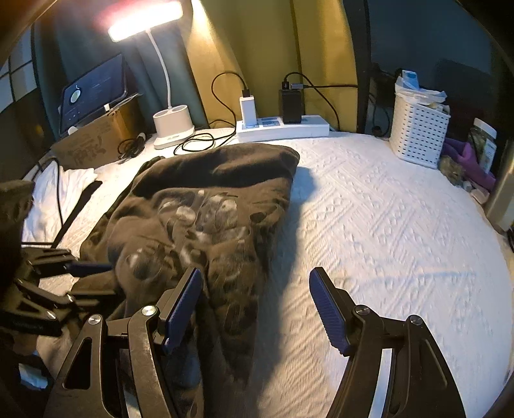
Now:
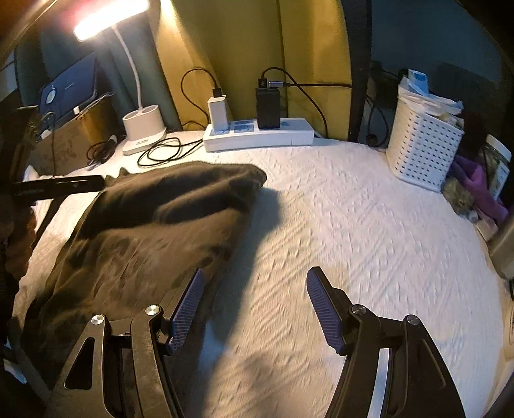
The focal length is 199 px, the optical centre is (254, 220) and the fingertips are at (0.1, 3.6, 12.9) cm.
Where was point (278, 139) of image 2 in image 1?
[301, 132]
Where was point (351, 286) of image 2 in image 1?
[377, 229]
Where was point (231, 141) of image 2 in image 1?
[261, 134]
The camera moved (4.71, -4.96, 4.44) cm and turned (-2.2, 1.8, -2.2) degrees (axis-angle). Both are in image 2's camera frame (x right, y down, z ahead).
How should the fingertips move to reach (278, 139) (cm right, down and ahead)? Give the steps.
Same point in image 1: (301, 132)
Lens distortion: too large to triangulate
Depth by eye ≈ 30.9 cm
Right of the camera ≈ 4.0 cm
Down from the camera ≈ -13.4 cm
Offset = (right, down, depth) - fingertips = (4.0, -13.4, 30.9) - (0.1, 3.6, 12.9) = (3.9, -17.0, 18.0) cm
Between the fingers? no
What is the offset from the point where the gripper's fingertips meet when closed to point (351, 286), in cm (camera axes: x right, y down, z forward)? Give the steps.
Same point in image 1: (377, 229)
Lens distortion: too large to triangulate
Depth by eye ≈ 15.3 cm
Right of the camera ≈ 8.5 cm
Down from the camera ≈ 5.8 cm
Offset = (right, down, depth) - fingertips = (8.5, 5.8, 15.3) - (0.1, 3.6, 12.9) = (8.4, 2.2, 2.4) cm
Between the fingers? no
